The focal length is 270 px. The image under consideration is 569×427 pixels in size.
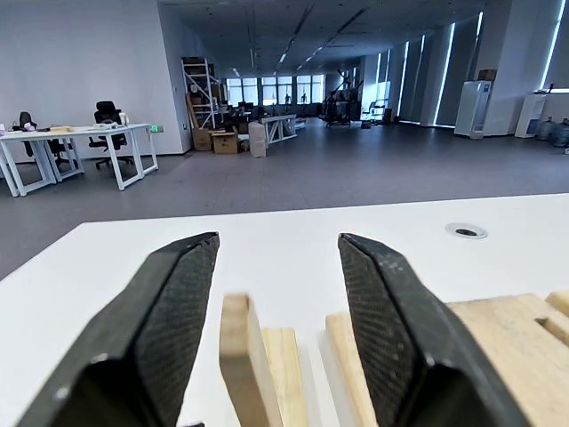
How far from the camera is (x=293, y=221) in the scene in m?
0.505

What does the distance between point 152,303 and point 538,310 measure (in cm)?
31.0

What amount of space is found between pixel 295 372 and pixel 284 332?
0.036m

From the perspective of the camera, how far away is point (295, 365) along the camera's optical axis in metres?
0.201

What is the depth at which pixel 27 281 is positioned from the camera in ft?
1.215

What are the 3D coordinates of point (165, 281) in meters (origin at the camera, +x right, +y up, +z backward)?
(-0.027, -0.013, -0.062)

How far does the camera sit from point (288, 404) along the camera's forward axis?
0.176 m

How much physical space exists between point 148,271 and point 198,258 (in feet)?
0.055

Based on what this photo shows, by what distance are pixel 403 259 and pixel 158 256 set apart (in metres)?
0.065

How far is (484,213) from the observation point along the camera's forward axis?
0.495 meters

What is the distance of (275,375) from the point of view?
0.193 m

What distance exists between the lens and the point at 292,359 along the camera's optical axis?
0.205 meters

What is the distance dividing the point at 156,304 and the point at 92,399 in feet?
0.065

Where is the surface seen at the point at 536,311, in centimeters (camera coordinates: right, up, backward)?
(21.9, -7.3, -23.2)

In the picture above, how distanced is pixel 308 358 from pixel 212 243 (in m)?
0.186

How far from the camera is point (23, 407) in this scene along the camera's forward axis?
21.7 centimetres

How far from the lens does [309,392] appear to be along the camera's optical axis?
207mm

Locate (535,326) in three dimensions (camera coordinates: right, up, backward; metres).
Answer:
(0.207, -0.081, -0.220)
